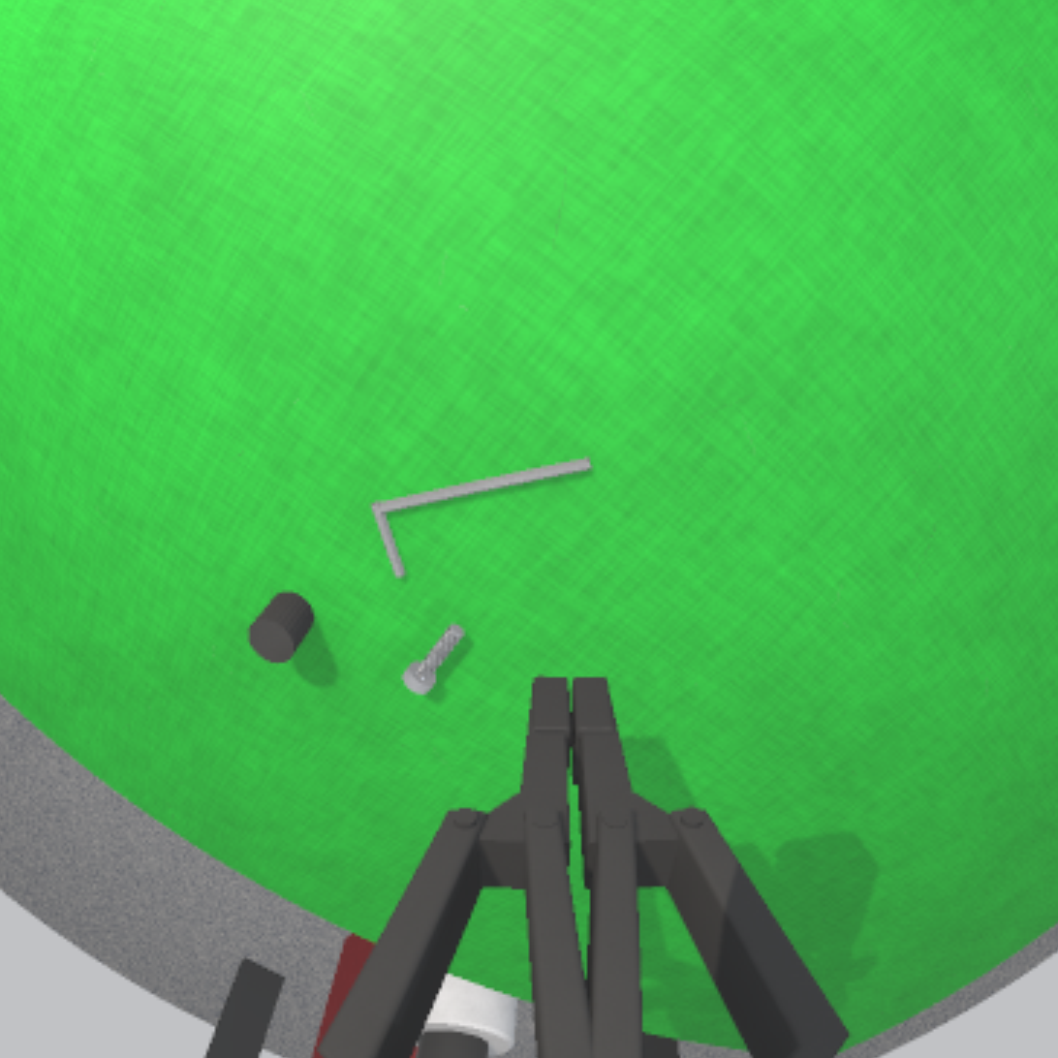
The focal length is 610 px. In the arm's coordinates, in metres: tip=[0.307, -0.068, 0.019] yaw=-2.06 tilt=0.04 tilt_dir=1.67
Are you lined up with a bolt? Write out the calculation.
Bolt: at (422, 669)
Going straight down, the gripper lands at: (569, 602)
Error right in the image ≈ -0.051 m
Error up in the image ≈ -0.026 m
Image right, in the arm's axes = (cos(yaw), sin(yaw)) = (cos(-2.06), sin(-2.06)) = (-0.470, -0.883)
Image up, in the arm's axes = (-sin(yaw), cos(yaw)) = (0.883, -0.470)
Move = error right * image right + error up * image up = -0.051 * (-0.470, -0.883) + (-0.026) * (0.883, -0.470) = (0.001, 0.057) m
Goal = tip + move = (0.307, -0.068) + (0.001, 0.057) = (0.308, -0.011) m
Length of the move = sqrt(0.001^2 + 0.057^2) = 0.057 m
Lined up (within 0.02 m)? 0.057 >= 0.02, so no
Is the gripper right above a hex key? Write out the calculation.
Hex key: at (460, 492)
Going straight down, the gripper lands at: (569, 602)
Error right in the image ≈ -0.035 m
Error up in the image ≈ 0.040 m
Image right, in the arm's axes = (cos(yaw), sin(yaw)) = (cos(-2.06), sin(-2.06)) = (-0.470, -0.883)
Image up, in the arm's axes = (-sin(yaw), cos(yaw)) = (0.883, -0.470)
Move = error right * image right + error up * image up = -0.035 * (-0.470, -0.883) + 0.040 * (0.883, -0.470) = (0.052, 0.012) m
Goal = tip + move = (0.307, -0.068) + (0.052, 0.012) = (0.359, -0.056) m
Length of the move = sqrt(0.052^2 + 0.012^2) = 0.053 m
Lined up (within 0.02 m)? 0.053 >= 0.02, so no
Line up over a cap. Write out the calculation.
Cap: at (280, 626)
Going straight down, the gripper lands at: (569, 602)
Error right in the image ≈ -0.098 m
Error up in the image ≈ -0.003 m
Image right, in the arm's axes = (cos(yaw), sin(yaw)) = (cos(-2.06), sin(-2.06)) = (-0.470, -0.883)
Image up, in the arm's axes = (-sin(yaw), cos(yaw)) = (0.883, -0.470)
Move = error right * image right + error up * image up = -0.098 * (-0.470, -0.883) + (-0.003) * (0.883, -0.470) = (0.043, 0.088) m
Goal = tip + move = (0.307, -0.068) + (0.043, 0.088) = (0.350, 0.020) m
Length of the move = sqrt(0.043^2 + 0.088^2) = 0.098 m
Already lined up (within 0.02 m)? 0.098 >= 0.02, so no
